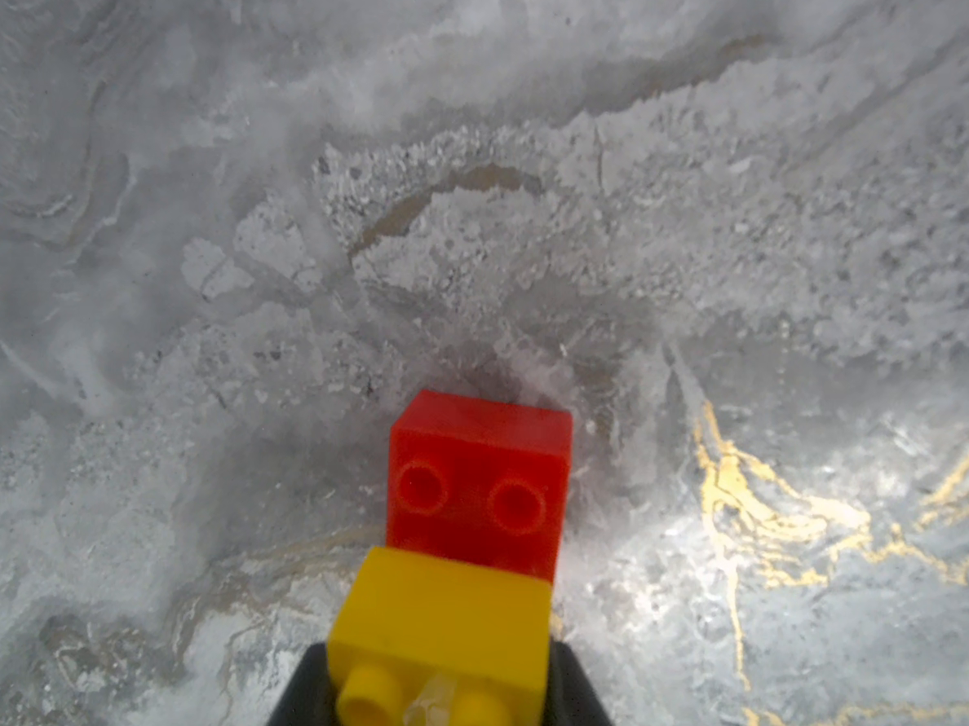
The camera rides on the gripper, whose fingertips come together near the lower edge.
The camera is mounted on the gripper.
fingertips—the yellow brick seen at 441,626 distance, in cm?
The gap from the gripper tips to the yellow brick seen at 441,626 is around 1.7 cm.

